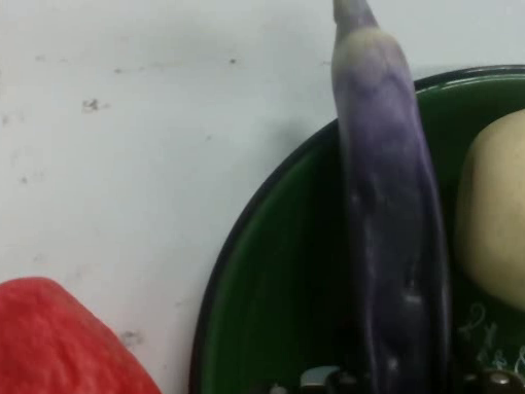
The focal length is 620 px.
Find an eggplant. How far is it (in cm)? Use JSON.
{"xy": [391, 257], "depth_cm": 15.8}
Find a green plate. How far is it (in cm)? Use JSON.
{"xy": [267, 309], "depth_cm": 21.2}
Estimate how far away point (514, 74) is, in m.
0.222
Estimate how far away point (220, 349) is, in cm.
20.0
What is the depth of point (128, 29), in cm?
26.7
